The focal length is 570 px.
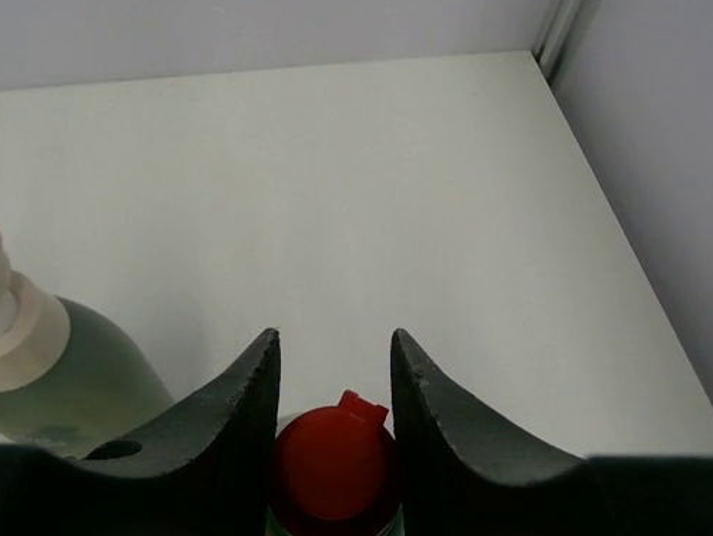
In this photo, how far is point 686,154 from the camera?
427mm

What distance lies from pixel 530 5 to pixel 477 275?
28.3cm

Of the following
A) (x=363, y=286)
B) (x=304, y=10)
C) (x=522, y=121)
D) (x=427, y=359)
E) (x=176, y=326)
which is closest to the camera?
(x=427, y=359)

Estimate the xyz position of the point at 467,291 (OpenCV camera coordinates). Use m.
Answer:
(0.084, 0.018, 0.428)

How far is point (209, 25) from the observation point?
1.582 ft

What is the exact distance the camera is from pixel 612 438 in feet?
1.243

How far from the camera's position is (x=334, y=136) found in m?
0.500

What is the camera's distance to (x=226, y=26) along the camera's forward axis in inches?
19.17

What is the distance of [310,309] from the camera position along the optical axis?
41.1 cm

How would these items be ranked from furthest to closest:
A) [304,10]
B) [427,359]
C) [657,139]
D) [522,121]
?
[522,121] > [304,10] > [657,139] > [427,359]

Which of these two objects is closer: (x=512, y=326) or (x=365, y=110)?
(x=512, y=326)

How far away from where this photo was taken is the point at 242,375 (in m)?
0.109

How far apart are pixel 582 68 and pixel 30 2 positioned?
1.599 feet

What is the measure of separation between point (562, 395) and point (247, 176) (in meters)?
0.296

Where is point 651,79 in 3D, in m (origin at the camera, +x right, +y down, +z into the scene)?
(0.238, -0.151, 0.452)

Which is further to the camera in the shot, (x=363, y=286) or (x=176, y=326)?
(x=363, y=286)

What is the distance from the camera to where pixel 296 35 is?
1.669 feet

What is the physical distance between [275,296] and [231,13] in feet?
0.823

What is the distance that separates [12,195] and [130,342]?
25.2cm

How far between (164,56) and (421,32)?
23.9cm

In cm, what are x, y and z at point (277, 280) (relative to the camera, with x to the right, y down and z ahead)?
(-5.9, 0.9, 42.1)

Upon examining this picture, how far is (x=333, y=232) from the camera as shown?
447mm

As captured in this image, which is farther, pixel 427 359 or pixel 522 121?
pixel 522 121
